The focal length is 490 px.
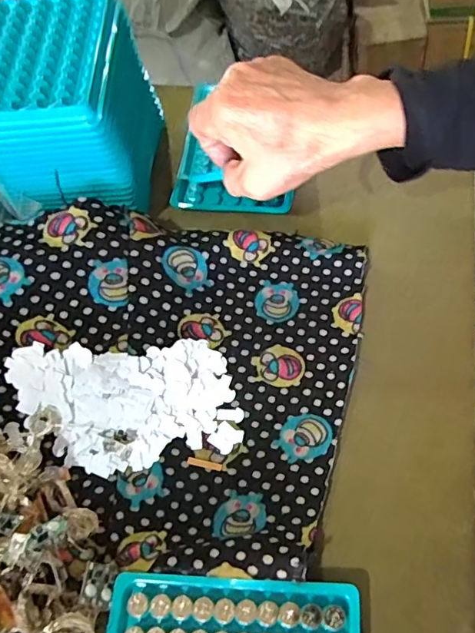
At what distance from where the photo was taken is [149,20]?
4.542 feet

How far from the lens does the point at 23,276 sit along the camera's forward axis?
0.332 meters

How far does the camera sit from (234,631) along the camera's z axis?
0.234 metres

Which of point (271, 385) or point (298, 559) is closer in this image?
point (298, 559)

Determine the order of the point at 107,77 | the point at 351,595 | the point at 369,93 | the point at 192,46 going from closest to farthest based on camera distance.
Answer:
the point at 351,595 → the point at 369,93 → the point at 107,77 → the point at 192,46

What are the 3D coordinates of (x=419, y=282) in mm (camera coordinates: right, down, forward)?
(135, -25, 354)

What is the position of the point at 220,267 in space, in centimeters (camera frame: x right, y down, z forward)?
(-1.1, -3.4, 36.7)

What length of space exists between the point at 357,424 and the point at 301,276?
0.384 feet

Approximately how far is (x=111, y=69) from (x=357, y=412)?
0.904 feet

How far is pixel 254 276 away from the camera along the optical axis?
14.35 inches

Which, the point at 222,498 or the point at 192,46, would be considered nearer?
the point at 222,498

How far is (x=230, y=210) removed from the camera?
40.7 cm

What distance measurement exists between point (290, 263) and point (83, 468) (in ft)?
0.655

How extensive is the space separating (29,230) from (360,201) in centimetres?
24.6

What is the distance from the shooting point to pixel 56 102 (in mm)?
332

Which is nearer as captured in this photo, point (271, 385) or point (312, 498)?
point (312, 498)

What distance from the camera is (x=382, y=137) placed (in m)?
0.309

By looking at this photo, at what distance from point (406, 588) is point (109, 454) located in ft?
0.641

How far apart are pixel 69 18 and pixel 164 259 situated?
174 millimetres

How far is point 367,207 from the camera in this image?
1.303ft

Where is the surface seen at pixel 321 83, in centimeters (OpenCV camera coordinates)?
(5.5, -14.4, 32.5)

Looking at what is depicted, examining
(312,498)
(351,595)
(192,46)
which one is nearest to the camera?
(351,595)

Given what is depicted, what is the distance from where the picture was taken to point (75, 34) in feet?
1.191
